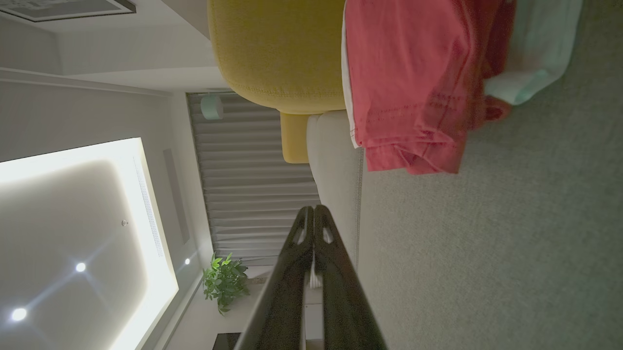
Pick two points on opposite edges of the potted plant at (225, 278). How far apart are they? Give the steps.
Real span ≈ 71.3 cm
Opposite edges: (205, 295), (242, 265)
Span in pixels = √((242 − 205)² + (295 − 265)²) = 48 px
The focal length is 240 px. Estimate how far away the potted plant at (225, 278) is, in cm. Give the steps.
Distance from the camera = focal length × real span ÷ span in pixels = 240 × 71.3 ÷ 48 = 356.5 cm
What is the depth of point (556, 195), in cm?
10.6
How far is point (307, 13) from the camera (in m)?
0.453
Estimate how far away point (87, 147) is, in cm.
206.1
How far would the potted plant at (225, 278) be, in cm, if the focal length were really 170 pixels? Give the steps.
Distance from the camera = focal length × real span ÷ span in pixels = 170 × 71.3 ÷ 48 = 252.5 cm
